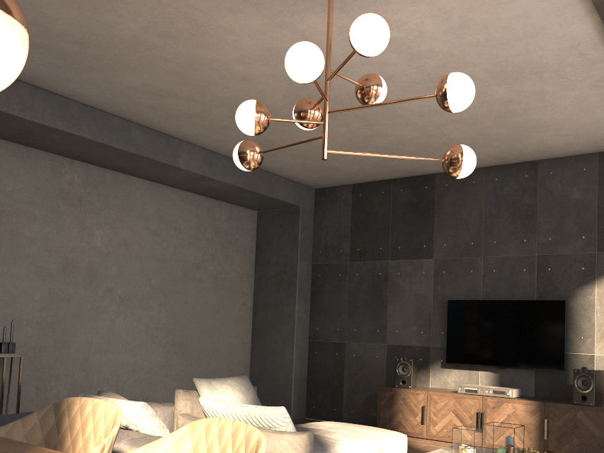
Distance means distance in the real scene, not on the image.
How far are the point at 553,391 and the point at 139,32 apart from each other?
5.06 m

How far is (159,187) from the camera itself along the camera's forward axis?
23.9 ft

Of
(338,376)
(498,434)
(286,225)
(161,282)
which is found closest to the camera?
(498,434)

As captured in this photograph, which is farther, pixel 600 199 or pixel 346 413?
pixel 346 413

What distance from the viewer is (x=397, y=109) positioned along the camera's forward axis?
18.1 feet

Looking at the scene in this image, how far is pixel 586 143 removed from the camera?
243 inches

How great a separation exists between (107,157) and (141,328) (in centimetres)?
192

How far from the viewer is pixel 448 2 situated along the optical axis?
12.5 ft

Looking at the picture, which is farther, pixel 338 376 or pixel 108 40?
pixel 338 376

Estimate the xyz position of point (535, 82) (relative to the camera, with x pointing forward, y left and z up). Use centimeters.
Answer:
(484, -175, 107)

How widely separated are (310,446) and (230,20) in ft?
9.15

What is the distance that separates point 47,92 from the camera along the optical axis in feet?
17.8

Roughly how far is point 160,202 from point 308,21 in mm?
3736

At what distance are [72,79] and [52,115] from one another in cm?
45

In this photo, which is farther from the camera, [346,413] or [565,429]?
[346,413]

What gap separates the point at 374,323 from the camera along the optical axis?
25.0 feet

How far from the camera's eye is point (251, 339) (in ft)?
27.4

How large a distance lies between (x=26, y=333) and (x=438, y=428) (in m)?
4.20

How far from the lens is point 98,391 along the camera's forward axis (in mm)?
3771

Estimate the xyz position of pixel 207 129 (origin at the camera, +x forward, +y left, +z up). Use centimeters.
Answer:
(626, 93, 94)

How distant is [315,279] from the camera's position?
8.24 meters

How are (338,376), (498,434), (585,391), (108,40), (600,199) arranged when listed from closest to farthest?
1. (498,434)
2. (108,40)
3. (585,391)
4. (600,199)
5. (338,376)

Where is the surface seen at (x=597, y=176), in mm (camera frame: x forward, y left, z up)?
(6379, -2973, 496)
